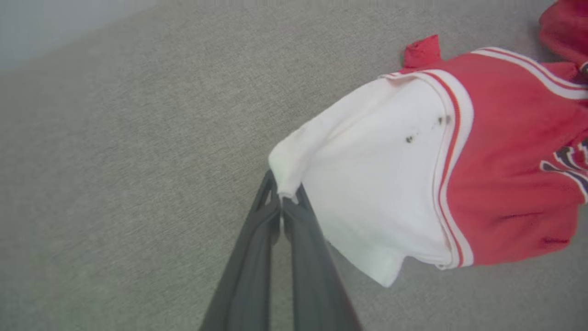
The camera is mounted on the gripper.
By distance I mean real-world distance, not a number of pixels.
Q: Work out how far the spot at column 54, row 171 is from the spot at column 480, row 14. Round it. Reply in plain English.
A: About 42 cm, straight-line.
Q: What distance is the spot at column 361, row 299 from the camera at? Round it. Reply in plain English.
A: About 15 cm.
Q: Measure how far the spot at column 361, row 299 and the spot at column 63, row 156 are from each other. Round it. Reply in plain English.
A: Looks like 25 cm.
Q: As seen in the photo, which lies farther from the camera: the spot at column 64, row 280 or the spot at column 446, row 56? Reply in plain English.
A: Looks like the spot at column 446, row 56.
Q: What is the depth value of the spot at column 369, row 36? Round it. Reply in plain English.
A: 21 cm, roughly.
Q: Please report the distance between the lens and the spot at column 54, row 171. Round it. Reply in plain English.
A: Somewhere near 17 cm.
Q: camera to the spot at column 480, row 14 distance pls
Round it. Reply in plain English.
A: About 23 cm.
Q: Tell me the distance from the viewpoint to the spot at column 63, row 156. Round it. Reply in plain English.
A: Depth: 18 cm.
